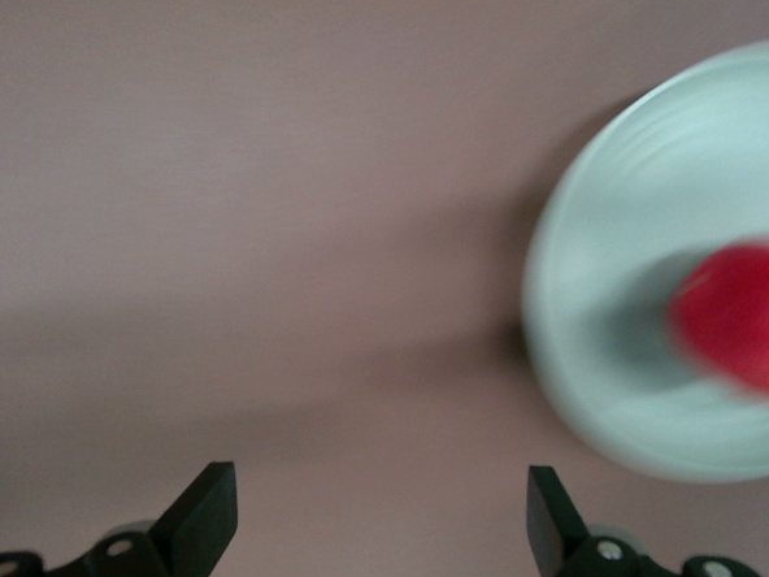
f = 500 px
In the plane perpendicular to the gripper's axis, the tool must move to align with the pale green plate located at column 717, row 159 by 0.171 metres right and 0.119 metres up.
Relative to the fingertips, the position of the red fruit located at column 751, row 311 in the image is higher.
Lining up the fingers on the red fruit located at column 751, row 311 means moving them 0.143 metres right and 0.049 metres up.
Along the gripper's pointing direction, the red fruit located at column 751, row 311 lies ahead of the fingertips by 0.038 metres.
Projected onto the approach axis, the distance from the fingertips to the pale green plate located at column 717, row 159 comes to 0.115 metres.
